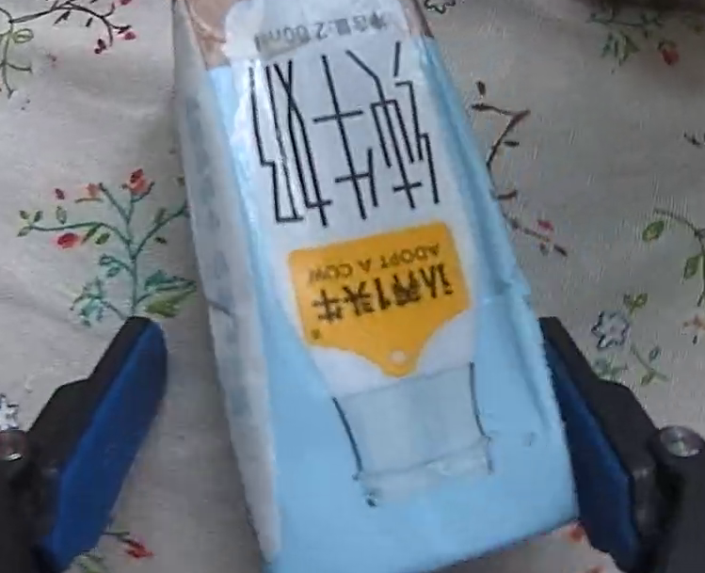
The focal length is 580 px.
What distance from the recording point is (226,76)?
90mm

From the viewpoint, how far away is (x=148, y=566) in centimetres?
11.2

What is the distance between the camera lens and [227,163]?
0.087 metres

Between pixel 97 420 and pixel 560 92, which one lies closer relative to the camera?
pixel 97 420

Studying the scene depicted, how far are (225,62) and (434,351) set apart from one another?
58 mm

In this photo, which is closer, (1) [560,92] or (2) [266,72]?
(2) [266,72]

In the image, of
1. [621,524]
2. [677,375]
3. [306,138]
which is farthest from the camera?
[677,375]

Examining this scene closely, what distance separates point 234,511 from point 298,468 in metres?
0.042

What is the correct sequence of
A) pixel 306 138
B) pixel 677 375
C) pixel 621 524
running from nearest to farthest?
pixel 621 524
pixel 306 138
pixel 677 375

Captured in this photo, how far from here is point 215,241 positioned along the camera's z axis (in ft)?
0.287

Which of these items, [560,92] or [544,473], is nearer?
[544,473]

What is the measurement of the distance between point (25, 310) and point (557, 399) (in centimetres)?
11.6

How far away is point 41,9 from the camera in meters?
0.140

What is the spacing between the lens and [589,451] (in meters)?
0.083

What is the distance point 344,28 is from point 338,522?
81 millimetres

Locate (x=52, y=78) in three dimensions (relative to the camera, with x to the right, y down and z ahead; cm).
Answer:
(-8.2, -5.4, 13.5)

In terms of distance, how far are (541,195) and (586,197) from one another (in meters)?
0.012

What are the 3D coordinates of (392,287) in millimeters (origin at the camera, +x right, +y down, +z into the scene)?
(6, 0, 87)

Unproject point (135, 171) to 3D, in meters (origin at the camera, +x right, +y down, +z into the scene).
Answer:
(-0.052, -0.026, 0.130)

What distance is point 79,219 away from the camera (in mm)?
128

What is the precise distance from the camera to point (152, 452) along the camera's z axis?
117mm

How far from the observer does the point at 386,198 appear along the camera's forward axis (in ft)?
0.293

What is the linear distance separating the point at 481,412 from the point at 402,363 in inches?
0.56
